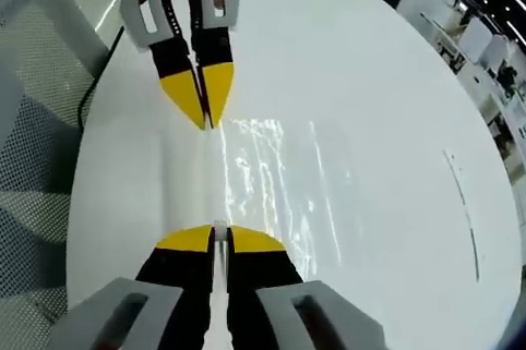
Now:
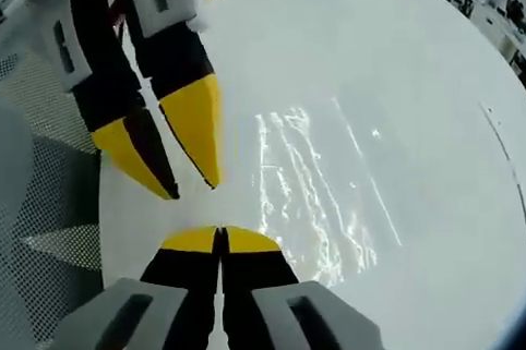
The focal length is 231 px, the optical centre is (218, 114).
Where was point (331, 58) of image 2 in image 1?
[312, 83]
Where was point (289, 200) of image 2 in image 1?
[249, 197]
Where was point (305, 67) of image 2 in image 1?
[286, 86]
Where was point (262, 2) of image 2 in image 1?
[261, 18]
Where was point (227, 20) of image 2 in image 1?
hidden
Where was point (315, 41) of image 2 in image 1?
[301, 66]
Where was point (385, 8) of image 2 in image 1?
[375, 49]
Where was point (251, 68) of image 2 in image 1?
[237, 76]
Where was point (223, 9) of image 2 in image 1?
hidden
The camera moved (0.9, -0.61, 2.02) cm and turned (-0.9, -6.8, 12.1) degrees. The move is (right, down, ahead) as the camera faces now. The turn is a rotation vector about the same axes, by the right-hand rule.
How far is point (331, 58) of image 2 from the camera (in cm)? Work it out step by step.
Same point in image 1: (312, 83)
Lens distortion: too large to triangulate
Depth ≈ 27.2 cm
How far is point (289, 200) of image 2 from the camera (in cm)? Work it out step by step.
Same point in image 1: (249, 197)
Lens distortion: too large to triangulate
Depth ≈ 17.1 cm
